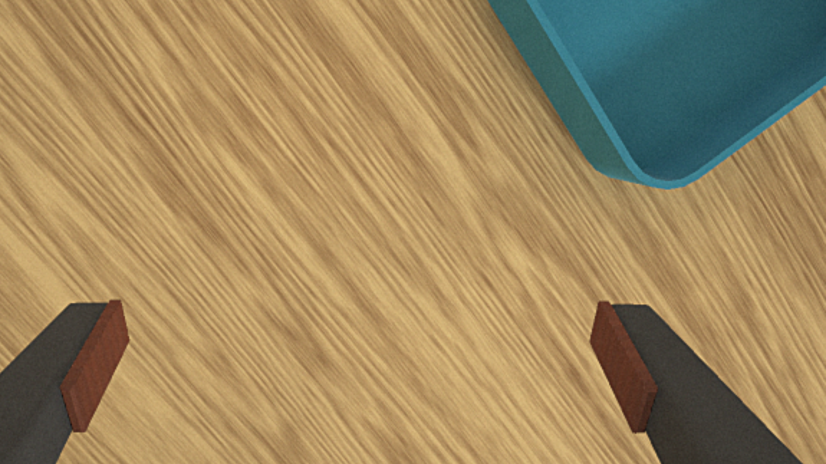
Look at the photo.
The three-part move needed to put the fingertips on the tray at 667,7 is 0.094 m right, 0.038 m up and 0.103 m forward.
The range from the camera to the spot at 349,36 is 0.187 m.
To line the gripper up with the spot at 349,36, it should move 0.003 m left and 0.032 m up.
